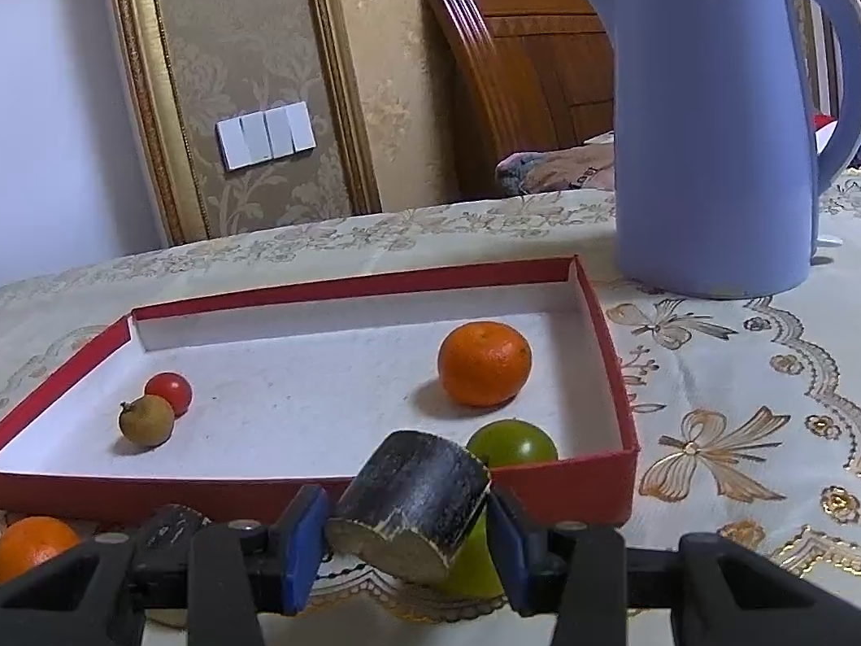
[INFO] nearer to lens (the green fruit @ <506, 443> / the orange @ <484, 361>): green fruit
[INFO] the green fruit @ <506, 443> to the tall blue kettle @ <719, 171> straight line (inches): 10
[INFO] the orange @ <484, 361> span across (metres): 0.04
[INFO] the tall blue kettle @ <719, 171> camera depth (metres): 0.33
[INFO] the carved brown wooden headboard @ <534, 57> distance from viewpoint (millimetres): 1247
